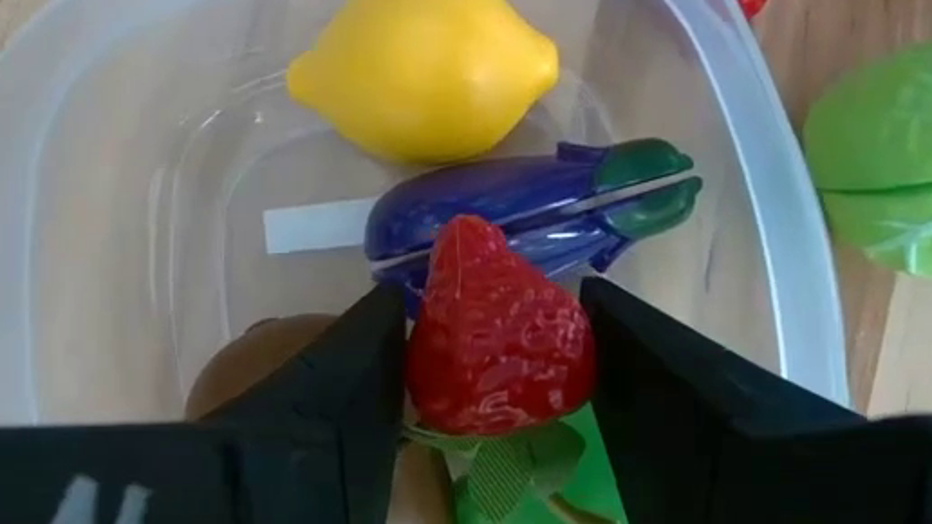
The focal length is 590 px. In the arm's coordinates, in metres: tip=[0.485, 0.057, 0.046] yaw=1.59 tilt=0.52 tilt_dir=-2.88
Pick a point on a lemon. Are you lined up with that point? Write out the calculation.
Lemon: pixel (423, 67)
Spot straight below the gripper: (500, 304)
Offset right in the image ≈ -0.015 m
Offset up in the image ≈ 0.048 m
Image right, in the arm's axes = (cos(yaw), sin(yaw)) = (cos(1.59), sin(1.59)) = (-0.019, 1.000)
Image up, in the arm's axes = (-sin(yaw), cos(yaw)) = (-1.000, -0.019)
Move = offset right * image right + offset up * image up = -0.015 * (-0.019, 1.000) + 0.048 * (-1.000, -0.019) = (-0.048, -0.016) m
New position = tip + move = (0.485, 0.057) + (-0.048, -0.016) = (0.437, 0.041) m
Distance to move = sqrt((-0.048)^2 + (-0.016)^2) = 0.051 m
Lined up (within 0.02 m)? 0.051 >= 0.02, so no
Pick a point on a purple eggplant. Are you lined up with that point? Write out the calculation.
Purple eggplant: pixel (533, 206)
Spot straight below the gripper: (500, 304)
Offset right in the image ≈ 0.006 m
Offset up in the image ≈ 0.020 m
Image right, in the arm's axes = (cos(yaw), sin(yaw)) = (cos(1.59), sin(1.59)) = (-0.019, 1.000)
Image up, in the arm's axes = (-sin(yaw), cos(yaw)) = (-1.000, -0.019)
Move = offset right * image right + offset up * image up = 0.006 * (-0.019, 1.000) + 0.020 * (-1.000, -0.019) = (-0.020, 0.006) m
New position = tip + move = (0.485, 0.057) + (-0.020, 0.006) = (0.465, 0.063) m
Distance to move = sqrt((-0.020)^2 + 0.006^2) = 0.021 m
Lined up (within 0.02 m)? 0.021 >= 0.02, so no
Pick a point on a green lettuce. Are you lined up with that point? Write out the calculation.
Green lettuce: pixel (914, 149)
Spot straight below the gripper: (500, 304)
Offset right in the image ≈ 0.081 m
Offset up in the image ≈ 0.030 m
Image right, in the arm's axes = (cos(yaw), sin(yaw)) = (cos(1.59), sin(1.59)) = (-0.019, 1.000)
Image up, in the arm's axes = (-sin(yaw), cos(yaw)) = (-1.000, -0.019)
Move = offset right * image right + offset up * image up = 0.081 * (-0.019, 1.000) + 0.030 * (-1.000, -0.019) = (-0.032, 0.080) m
New position = tip + move = (0.485, 0.057) + (-0.032, 0.080) = (0.453, 0.137) m
Distance to move = sqrt((-0.032)^2 + 0.080^2) = 0.086 m
Lined up (within 0.02 m)? 0.086 >= 0.02, so no
